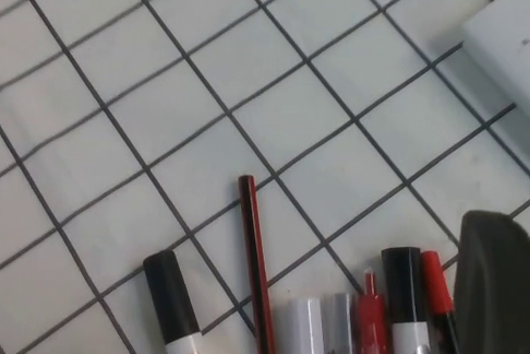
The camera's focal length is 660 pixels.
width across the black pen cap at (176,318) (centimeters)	1.5
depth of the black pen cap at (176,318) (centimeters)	27.7
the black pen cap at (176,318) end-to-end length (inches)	1.4
